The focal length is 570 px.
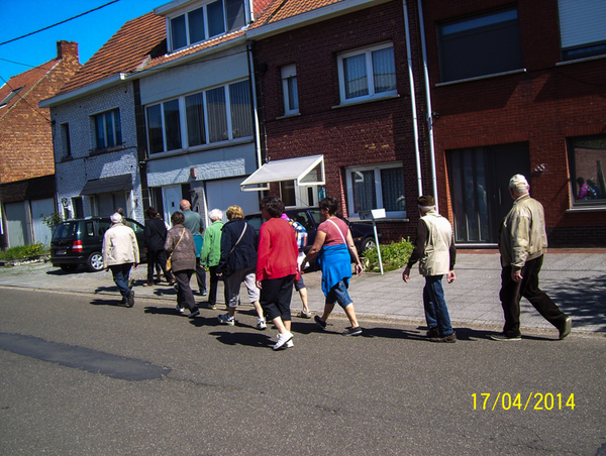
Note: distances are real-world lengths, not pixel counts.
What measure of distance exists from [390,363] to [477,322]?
1965mm

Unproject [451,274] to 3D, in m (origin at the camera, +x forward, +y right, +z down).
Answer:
(6.41, 1.66, 0.52)

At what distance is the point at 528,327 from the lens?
669 centimetres

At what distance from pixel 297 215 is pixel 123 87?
11.8m

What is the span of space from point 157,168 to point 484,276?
13.6 metres

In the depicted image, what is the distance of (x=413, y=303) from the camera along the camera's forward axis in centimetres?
867

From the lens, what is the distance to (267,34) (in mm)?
16391

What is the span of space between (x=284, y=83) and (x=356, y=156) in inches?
134

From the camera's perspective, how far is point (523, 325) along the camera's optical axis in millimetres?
6789

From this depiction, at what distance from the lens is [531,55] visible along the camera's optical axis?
40.7 feet

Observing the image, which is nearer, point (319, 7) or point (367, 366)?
point (367, 366)

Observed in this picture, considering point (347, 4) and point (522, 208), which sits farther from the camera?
point (347, 4)

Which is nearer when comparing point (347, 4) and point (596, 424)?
point (596, 424)

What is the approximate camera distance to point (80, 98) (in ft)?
76.1

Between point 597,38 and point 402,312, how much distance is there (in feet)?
25.5

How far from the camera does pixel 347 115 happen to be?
15.1 m

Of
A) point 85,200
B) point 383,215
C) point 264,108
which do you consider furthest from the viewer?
point 85,200

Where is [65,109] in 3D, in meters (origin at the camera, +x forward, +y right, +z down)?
(24.12, -9.99, -4.98)

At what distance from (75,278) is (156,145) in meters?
6.69

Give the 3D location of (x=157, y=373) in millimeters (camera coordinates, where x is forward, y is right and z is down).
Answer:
(5828, -1480, 1480)

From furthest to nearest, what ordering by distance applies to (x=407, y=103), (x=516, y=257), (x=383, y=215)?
(x=407, y=103)
(x=383, y=215)
(x=516, y=257)

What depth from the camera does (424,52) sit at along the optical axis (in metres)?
13.7

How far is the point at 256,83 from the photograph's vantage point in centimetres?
1703
